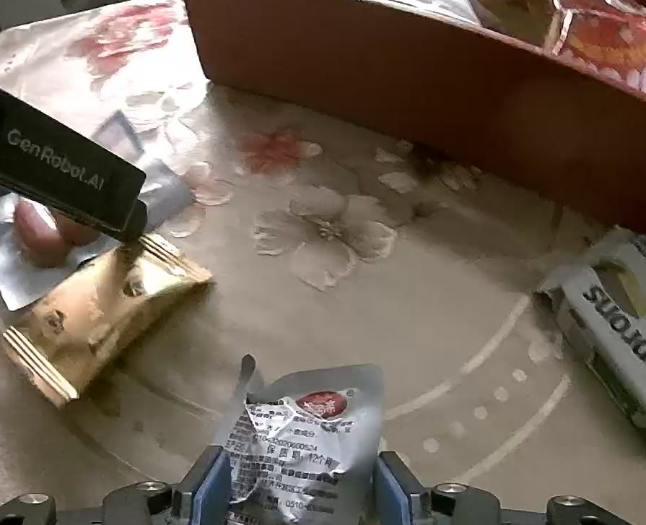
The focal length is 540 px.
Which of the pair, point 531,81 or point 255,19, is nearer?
point 531,81

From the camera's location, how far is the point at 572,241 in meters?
0.211

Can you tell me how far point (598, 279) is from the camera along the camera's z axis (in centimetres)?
18.1

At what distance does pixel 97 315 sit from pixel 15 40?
11.15 inches

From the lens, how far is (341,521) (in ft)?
0.395

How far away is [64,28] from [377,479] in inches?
14.30

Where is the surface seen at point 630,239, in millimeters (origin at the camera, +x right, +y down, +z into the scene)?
(123, -13, 192)

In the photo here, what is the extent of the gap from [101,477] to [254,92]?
0.196 metres

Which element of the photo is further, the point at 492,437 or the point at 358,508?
the point at 492,437

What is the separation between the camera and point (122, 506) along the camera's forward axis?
0.272ft

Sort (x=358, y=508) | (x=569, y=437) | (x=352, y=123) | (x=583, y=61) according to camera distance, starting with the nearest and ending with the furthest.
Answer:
(x=358, y=508)
(x=569, y=437)
(x=583, y=61)
(x=352, y=123)

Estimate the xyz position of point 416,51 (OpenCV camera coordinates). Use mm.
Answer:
(37, -85, 201)

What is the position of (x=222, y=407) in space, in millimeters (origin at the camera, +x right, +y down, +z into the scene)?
(-34, 49, 175)

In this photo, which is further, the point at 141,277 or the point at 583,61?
the point at 583,61

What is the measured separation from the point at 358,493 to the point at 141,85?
9.76 inches

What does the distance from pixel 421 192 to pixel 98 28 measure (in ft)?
0.834

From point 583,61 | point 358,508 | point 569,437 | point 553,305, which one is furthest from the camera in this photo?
point 583,61

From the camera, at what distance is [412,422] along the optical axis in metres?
0.172

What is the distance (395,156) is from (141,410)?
15.2 cm

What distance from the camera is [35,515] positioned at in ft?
0.242

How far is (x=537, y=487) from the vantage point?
157 mm

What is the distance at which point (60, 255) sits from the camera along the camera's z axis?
202 millimetres

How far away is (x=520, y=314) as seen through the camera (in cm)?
19.3
